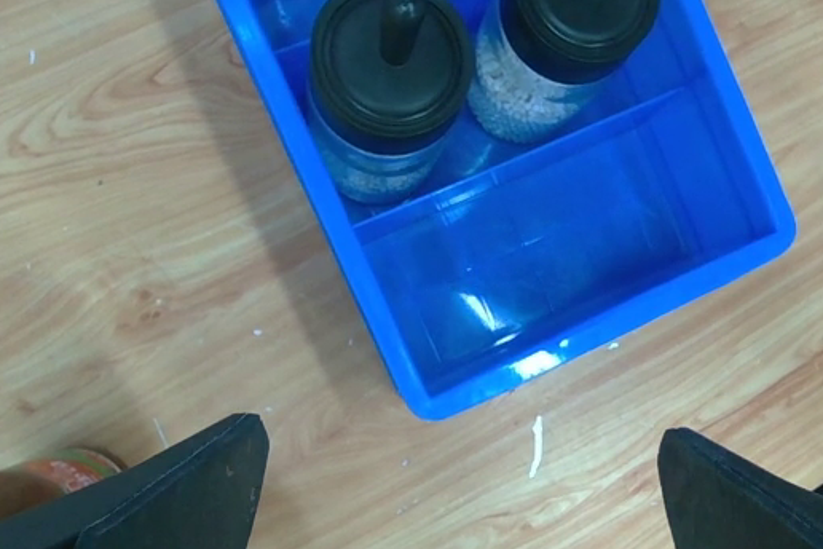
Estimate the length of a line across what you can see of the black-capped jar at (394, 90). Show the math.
Real size ≈ 5.8 cm
Edge pixels: (310, 90), (466, 90)
Size in the image = 466 − 310 = 156 px
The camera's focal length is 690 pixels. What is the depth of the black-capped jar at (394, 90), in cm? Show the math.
Depth = focal length × real size ÷ size in the image = 690 × 5.8 ÷ 156 = 25.7 cm
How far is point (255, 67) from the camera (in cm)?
27.4
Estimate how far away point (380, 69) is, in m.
0.252
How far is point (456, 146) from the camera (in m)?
0.372
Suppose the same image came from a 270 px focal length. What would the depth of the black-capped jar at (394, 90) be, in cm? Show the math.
Depth = focal length × real size ÷ size in the image = 270 × 5.8 ÷ 156 = 10.0 cm
